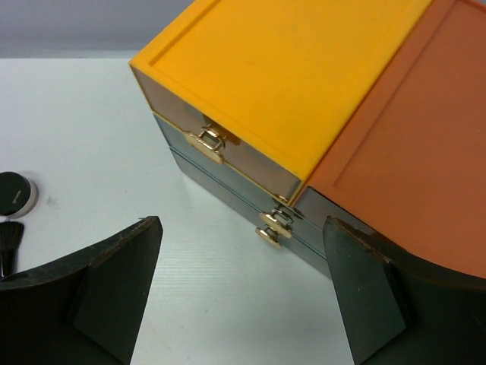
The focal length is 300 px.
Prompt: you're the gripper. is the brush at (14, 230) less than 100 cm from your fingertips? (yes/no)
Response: yes

